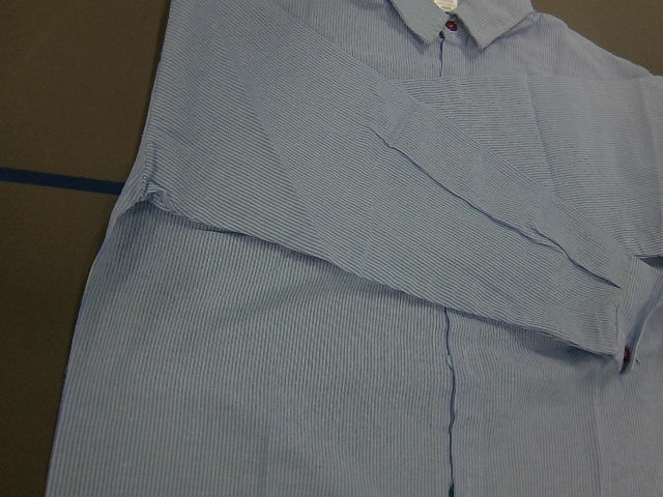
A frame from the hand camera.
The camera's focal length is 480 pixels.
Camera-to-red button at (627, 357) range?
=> 0.412 m
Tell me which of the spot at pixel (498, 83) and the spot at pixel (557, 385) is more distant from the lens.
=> The spot at pixel (498, 83)
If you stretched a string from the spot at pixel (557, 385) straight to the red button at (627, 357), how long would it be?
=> 0.076 m
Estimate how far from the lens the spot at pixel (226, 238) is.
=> 0.354 m
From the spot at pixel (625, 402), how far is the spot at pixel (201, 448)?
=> 0.343 m
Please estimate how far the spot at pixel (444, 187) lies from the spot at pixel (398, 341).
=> 0.140 m
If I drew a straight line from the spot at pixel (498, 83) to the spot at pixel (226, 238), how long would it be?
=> 0.307 m
